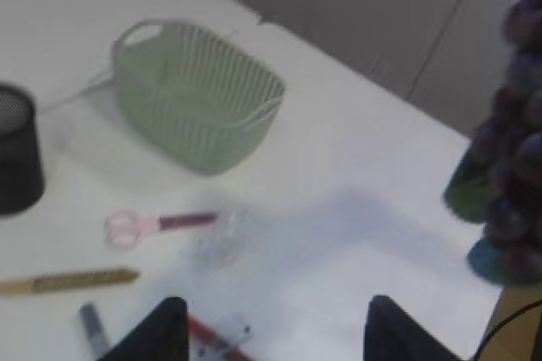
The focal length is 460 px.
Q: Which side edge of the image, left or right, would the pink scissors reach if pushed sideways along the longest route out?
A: right
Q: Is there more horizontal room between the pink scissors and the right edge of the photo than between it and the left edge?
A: yes
